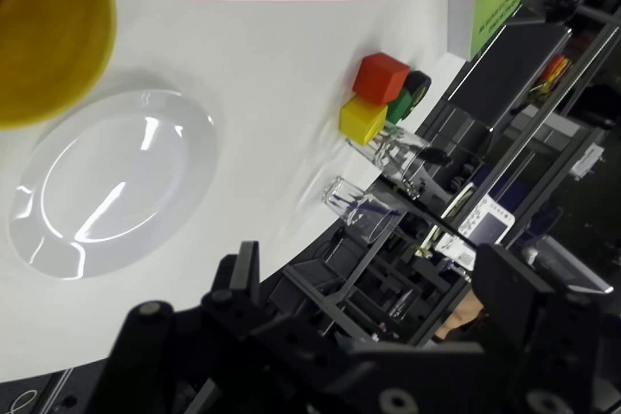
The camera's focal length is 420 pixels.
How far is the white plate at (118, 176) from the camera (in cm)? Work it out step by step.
Real span ≈ 18.9 cm
Edge pixels: (29, 265), (192, 102)
Span in pixels = sqrt((192 - 29)^2 + (265 - 102)^2) = 231 px
Depth = focal length * real span / span in pixels = 420 * 18.9 / 231 = 34.4 cm
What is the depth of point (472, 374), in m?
0.092
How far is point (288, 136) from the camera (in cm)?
54.2
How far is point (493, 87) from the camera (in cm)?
205.6
